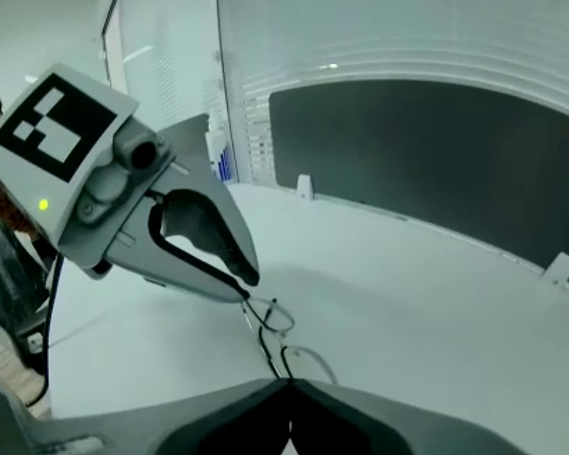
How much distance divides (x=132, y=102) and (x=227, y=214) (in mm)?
105

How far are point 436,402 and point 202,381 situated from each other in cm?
20.9

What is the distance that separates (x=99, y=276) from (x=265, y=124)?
1.735 feet

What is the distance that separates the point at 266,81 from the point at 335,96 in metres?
0.215

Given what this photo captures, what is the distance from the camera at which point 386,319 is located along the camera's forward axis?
0.198 m

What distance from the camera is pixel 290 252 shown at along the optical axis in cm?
32.4

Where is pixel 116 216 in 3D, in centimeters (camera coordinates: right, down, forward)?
(-10.8, -1.1, 11.7)

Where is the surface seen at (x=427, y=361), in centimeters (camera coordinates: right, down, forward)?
(13.7, 12.0, 14.7)

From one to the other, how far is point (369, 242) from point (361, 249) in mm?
28

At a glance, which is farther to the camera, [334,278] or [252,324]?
[334,278]

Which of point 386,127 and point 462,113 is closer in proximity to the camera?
point 462,113

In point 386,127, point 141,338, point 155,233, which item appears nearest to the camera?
point 155,233

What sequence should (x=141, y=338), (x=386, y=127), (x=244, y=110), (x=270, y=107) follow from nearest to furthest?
(x=141, y=338) → (x=386, y=127) → (x=270, y=107) → (x=244, y=110)

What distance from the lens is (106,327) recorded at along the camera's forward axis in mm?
206

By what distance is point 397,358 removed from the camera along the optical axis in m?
0.156

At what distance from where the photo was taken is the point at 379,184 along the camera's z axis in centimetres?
40.0

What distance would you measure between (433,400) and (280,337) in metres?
0.154

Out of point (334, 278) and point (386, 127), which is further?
point (386, 127)

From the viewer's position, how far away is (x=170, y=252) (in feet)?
0.435

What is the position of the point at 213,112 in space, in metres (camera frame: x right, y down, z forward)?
(-0.238, -0.398, 0.681)

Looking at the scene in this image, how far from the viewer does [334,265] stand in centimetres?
28.7

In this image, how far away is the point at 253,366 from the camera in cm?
16.3

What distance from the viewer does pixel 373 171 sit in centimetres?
39.8
